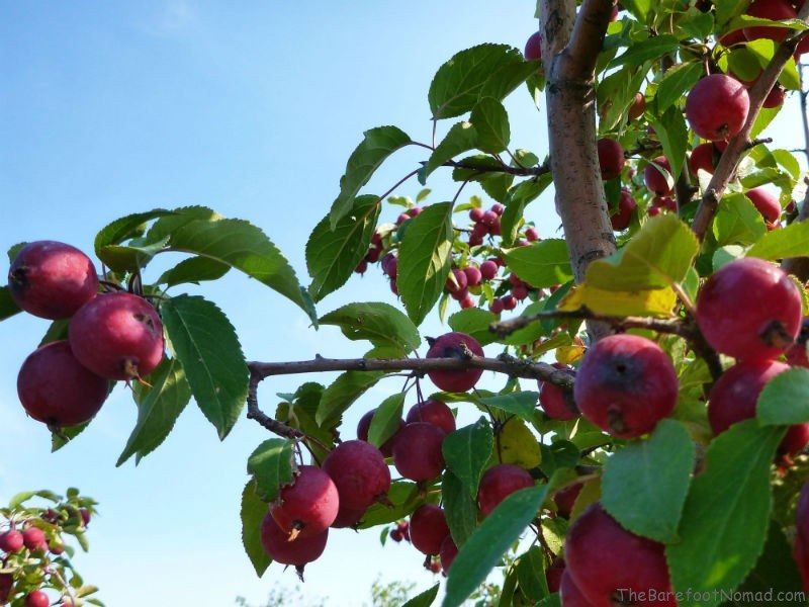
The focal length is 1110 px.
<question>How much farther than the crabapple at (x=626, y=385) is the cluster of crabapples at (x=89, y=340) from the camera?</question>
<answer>8.7 centimetres.</answer>
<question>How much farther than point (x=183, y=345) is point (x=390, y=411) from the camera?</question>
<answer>11.1 centimetres.</answer>
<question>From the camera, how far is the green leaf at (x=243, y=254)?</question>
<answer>48.8 centimetres.</answer>
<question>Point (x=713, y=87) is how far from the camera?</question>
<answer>59.6 centimetres.</answer>
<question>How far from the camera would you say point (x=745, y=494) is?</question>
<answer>32.9 centimetres.</answer>
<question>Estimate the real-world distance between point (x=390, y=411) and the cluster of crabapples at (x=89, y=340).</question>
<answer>18.6 centimetres.</answer>
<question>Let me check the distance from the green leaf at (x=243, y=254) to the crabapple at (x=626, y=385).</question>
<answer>20.1 centimetres.</answer>
